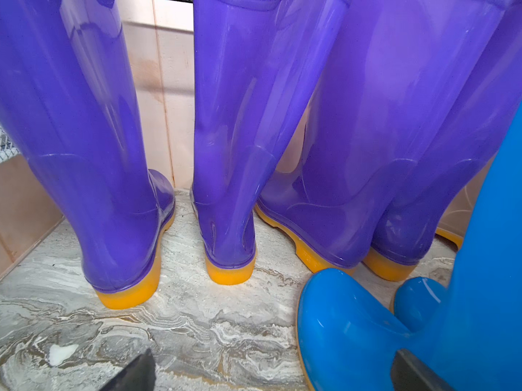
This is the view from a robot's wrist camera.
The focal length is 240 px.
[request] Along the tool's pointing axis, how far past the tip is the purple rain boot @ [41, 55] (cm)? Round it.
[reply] 8
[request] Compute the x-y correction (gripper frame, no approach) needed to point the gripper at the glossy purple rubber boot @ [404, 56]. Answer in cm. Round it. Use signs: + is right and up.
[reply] 10, 11
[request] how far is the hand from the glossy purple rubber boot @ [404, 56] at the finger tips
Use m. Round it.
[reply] 0.21
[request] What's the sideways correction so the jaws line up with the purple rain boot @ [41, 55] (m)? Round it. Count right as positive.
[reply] -0.12
